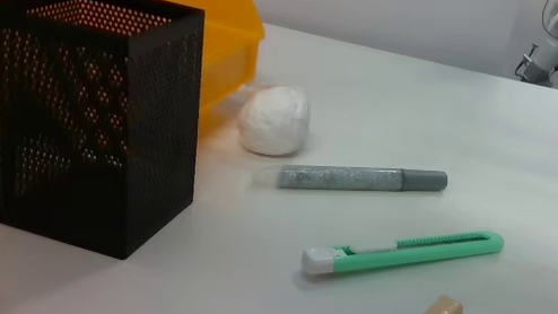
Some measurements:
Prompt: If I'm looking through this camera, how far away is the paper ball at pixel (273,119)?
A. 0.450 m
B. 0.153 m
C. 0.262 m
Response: A

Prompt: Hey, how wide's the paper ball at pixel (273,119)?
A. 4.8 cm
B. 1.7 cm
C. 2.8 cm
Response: A

